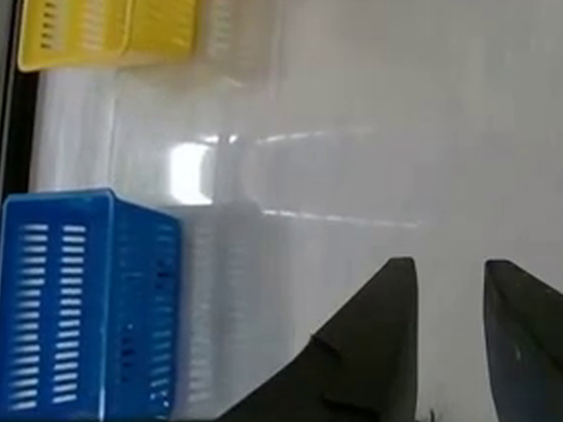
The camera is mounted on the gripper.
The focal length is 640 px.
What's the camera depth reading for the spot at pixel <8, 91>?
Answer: 53.7 cm
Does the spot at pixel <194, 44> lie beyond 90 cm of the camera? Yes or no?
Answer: no
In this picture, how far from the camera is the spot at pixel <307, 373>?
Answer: 6.8 cm
